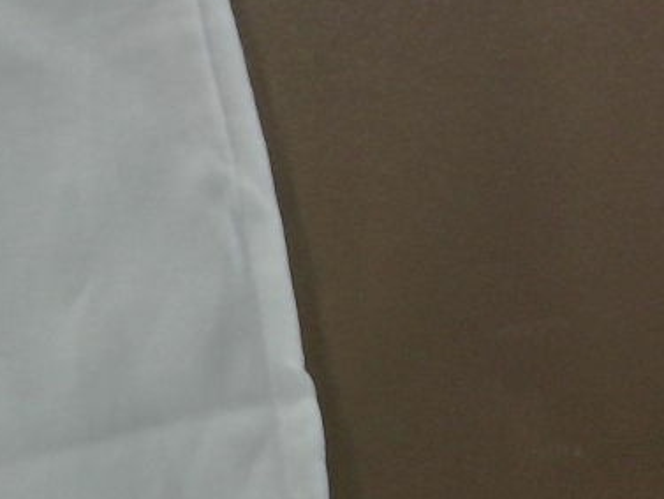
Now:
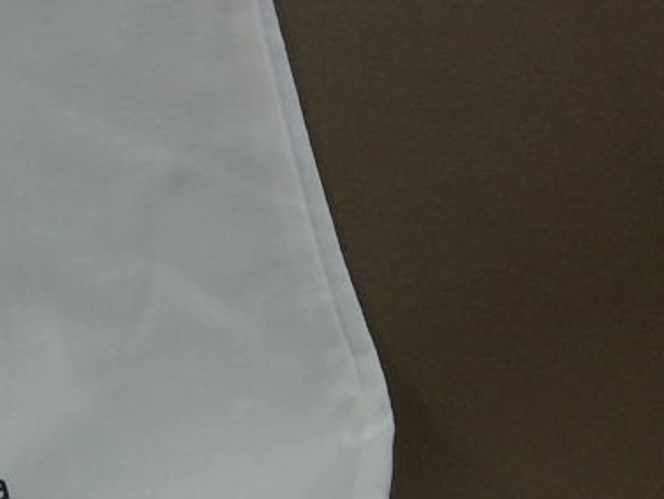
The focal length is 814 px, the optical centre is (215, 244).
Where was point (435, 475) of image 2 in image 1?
[330, 289]
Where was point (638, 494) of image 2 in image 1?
[601, 326]
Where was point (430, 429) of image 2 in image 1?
[328, 224]
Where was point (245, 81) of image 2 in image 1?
out of view
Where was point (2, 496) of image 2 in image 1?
out of view
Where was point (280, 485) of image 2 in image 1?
[111, 294]
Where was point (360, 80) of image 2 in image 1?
out of view
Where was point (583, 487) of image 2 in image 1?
[530, 314]
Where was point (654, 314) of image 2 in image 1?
[641, 80]
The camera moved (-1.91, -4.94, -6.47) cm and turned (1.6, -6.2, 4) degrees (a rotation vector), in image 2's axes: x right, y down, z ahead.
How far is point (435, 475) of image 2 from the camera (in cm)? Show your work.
In image 1: (330, 289)
Lens distortion: small
Without the rotation = (330, 289) rotated by (-1.6, 6.2, -4) degrees = (426, 302)
Parallax in y = 302 - 475 = -173 px
Pixels from centre = 302 - 244 = 58 px
Depth = (focal length × move down - pixels from centre × move ahead) / parallax = (814 × (-4.94) - 58 × (-6.47)) / (-173) = (-4021.16 - (-375.26)) / (-173) = -3645.9 / (-173) = 21.1 cm
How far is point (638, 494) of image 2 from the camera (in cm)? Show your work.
In image 1: (601, 326)
Lens distortion: small
Without the rotation = (601, 326) rotated by (-1.6, 6.2, -4) degrees = (723, 323)
Parallax in y = 323 - 494 = -171 px
Pixels from centre = 323 - 244 = 79 px
Depth = (focal length × move down - pixels from centre × move ahead) / parallax = (814 × (-4.94) - 79 × (-6.47)) / (-171) = (-4021.16 - (-511.13)) / (-171) = -3510.03 / (-171) = 20.5 cm
